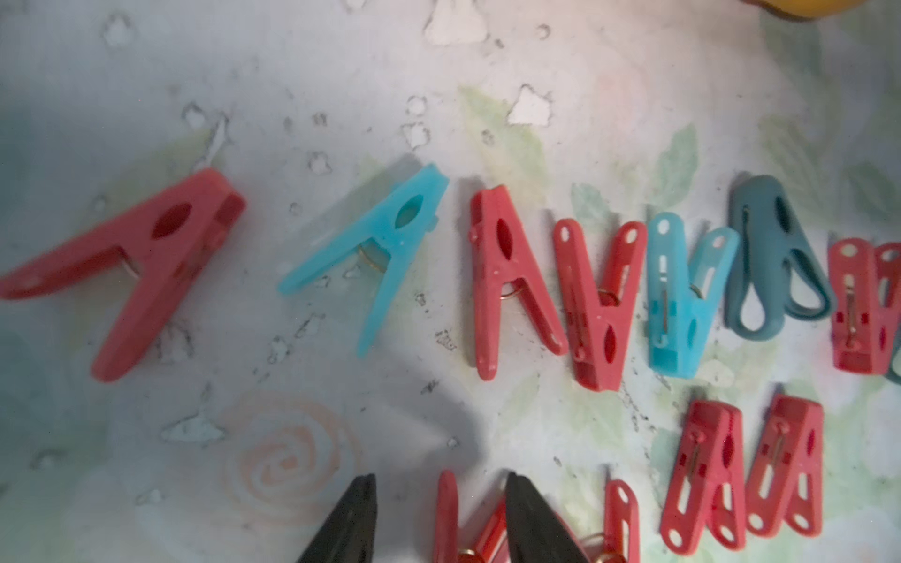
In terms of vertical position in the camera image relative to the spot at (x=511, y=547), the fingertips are further up.
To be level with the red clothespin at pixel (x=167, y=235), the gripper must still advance 17 mm.
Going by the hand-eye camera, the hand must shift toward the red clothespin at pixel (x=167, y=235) up.
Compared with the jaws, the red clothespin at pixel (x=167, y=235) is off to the left.
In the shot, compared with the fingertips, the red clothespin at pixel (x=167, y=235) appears higher.
